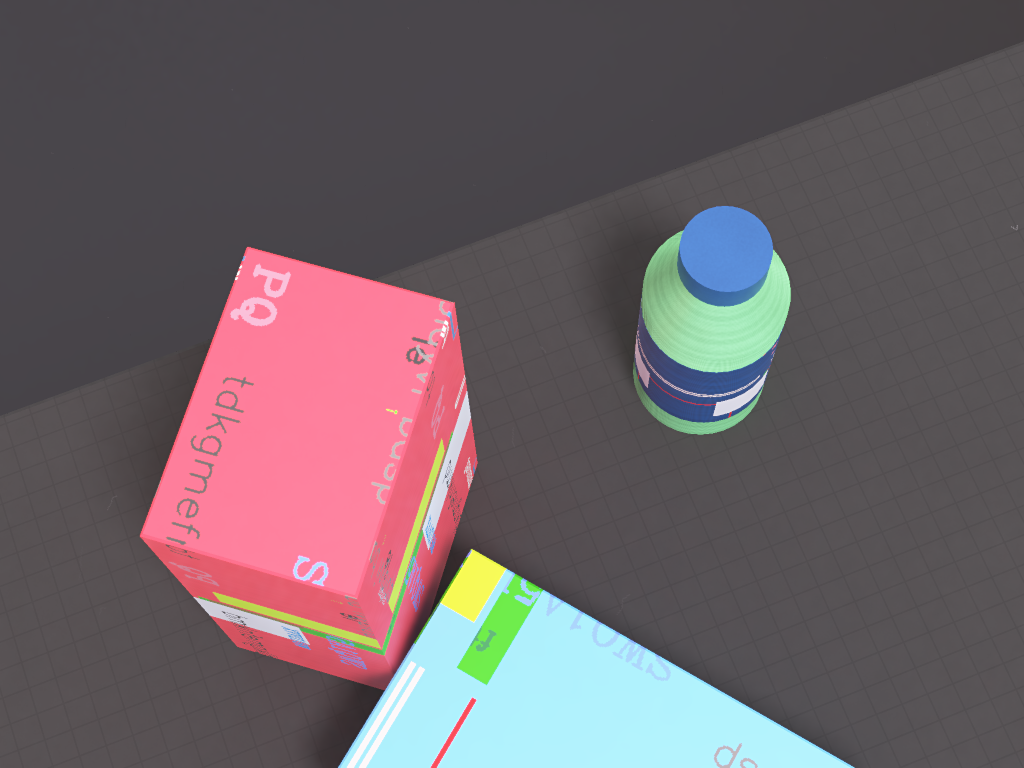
What is the direct line distance between the bottle located at (x=710, y=321) and the point at (x=629, y=329), in inches? Just the number. -> 4.2
From where the camera is, is the point at (x=581, y=646) the more distant one compared to the box located at (x=320, y=468)? -> Yep
Find the distance between the point at (x=690, y=312) and the box located at (x=320, y=468). Answer in inches. Just the number. -> 5.9
Work out how far the point at (x=403, y=225) is from the point at (x=243, y=555). Answer in inches. Just the number. -> 38.2
Which is more close to camera, the point at (x=455, y=419) or the point at (x=243, y=555)? -> point at (x=243, y=555)
